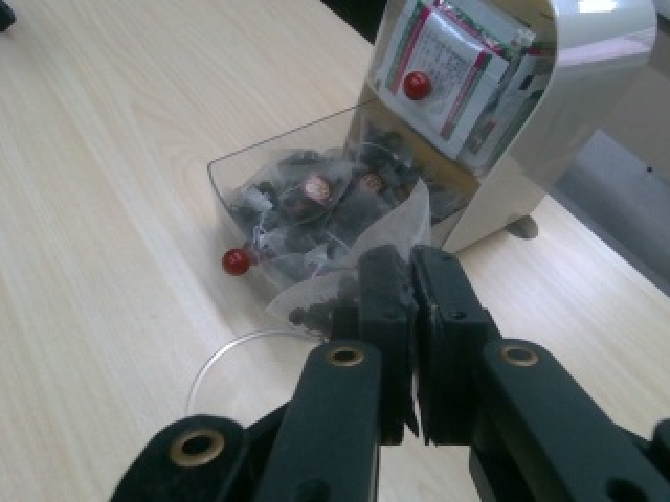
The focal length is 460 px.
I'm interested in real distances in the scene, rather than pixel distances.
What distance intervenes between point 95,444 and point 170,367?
0.171 feet

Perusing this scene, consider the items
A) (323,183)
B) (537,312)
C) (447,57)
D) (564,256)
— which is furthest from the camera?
(564,256)

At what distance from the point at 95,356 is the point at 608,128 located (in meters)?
1.626

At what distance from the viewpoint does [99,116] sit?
1.300ft

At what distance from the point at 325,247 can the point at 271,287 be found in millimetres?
42

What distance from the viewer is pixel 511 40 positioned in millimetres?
261

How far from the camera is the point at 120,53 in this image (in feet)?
1.528

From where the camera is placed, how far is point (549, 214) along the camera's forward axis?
1.551 ft

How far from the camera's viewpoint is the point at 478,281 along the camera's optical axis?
0.378 meters

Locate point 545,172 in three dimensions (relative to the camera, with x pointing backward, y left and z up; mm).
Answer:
(-356, -169, 63)

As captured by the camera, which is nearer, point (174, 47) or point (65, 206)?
point (65, 206)

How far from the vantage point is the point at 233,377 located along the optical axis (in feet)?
0.899

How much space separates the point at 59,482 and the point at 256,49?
469 mm

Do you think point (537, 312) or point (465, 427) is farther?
point (537, 312)

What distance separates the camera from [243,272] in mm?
289

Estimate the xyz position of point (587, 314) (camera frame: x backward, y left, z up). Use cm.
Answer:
(-38.6, -22.2, -5.6)

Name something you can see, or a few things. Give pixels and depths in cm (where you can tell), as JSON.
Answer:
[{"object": "small red knob", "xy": [235, 260], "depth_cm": 28.4}, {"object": "mesh tea bag", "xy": [338, 277]}]

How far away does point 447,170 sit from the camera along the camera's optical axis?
306 millimetres
